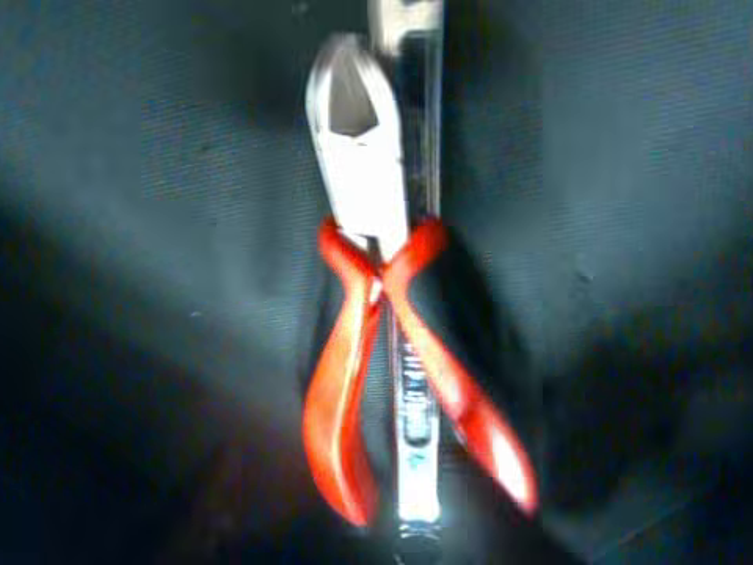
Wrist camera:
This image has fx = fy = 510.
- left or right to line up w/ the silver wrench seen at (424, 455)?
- right
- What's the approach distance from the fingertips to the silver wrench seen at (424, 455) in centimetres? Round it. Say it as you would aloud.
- two centimetres
